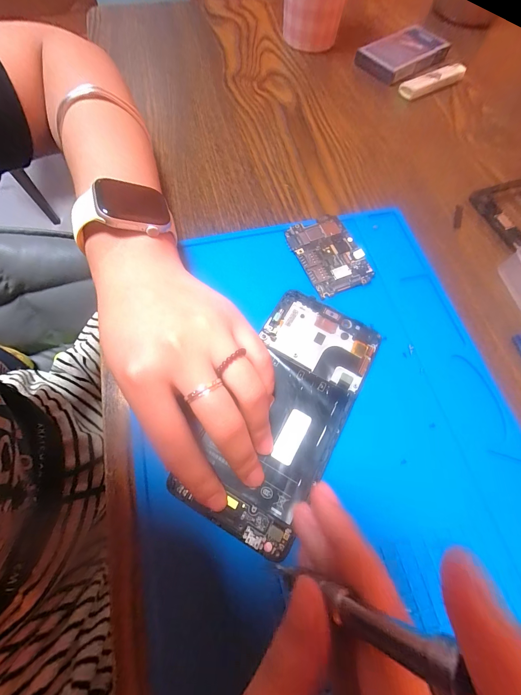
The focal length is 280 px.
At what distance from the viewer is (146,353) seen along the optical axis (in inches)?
4.90

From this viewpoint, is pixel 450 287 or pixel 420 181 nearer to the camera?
pixel 450 287

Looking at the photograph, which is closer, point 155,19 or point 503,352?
point 503,352

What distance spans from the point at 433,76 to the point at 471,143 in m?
0.098

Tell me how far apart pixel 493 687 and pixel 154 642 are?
0.494 feet

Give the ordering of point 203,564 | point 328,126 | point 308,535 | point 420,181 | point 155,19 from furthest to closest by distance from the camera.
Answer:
point 155,19 → point 328,126 → point 420,181 → point 203,564 → point 308,535

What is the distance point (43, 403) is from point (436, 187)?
491 millimetres

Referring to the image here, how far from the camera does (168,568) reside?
5.81 inches

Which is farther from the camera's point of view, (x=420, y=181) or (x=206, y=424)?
(x=420, y=181)

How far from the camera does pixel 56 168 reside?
36.0 centimetres

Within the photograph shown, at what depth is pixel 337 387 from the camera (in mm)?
175

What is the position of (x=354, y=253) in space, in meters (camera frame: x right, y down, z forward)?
(0.071, -0.071, 0.214)

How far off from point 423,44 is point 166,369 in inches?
18.94

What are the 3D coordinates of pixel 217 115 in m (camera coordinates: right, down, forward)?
(-0.043, -0.232, 0.283)

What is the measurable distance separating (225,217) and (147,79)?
22.0 centimetres

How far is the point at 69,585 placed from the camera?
291mm

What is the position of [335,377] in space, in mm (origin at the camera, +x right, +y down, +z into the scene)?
(48, 19, 179)

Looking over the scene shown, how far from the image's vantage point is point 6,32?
0.625 feet

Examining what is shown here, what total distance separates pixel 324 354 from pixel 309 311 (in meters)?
0.032

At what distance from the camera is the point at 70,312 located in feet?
1.565

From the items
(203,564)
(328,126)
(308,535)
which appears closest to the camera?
(308,535)

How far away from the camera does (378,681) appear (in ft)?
0.249

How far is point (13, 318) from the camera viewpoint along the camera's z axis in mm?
448
